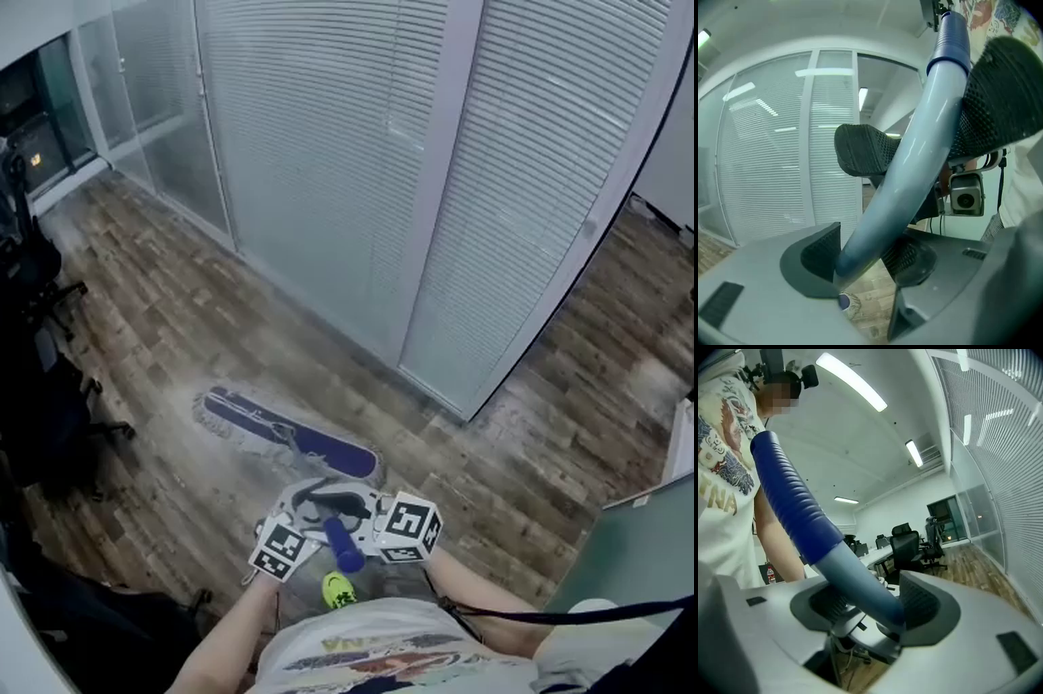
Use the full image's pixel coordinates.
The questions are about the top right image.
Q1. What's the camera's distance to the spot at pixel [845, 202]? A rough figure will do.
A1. Approximately 885 millimetres

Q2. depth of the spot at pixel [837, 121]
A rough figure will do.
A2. Approximately 814 millimetres

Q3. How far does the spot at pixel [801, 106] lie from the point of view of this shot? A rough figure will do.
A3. Approximately 695 millimetres

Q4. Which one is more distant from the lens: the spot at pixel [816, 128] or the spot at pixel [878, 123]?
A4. The spot at pixel [878, 123]

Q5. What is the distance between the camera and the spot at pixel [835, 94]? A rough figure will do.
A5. Approximately 787 millimetres

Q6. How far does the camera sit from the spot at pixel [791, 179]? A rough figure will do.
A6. Approximately 719 millimetres

